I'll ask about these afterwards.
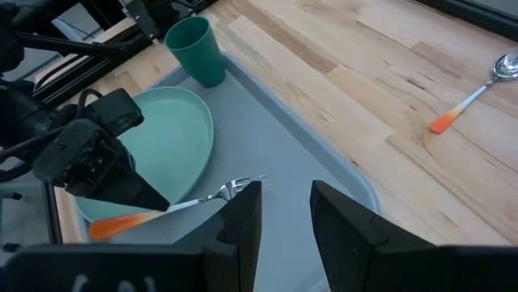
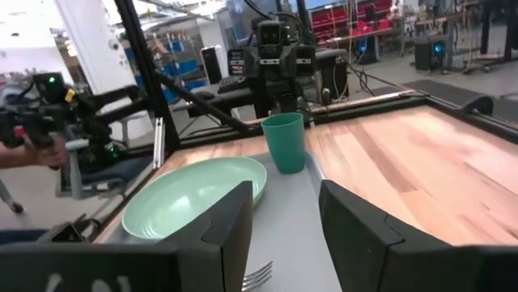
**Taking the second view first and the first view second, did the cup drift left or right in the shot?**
left

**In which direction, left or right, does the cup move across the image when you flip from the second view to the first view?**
left

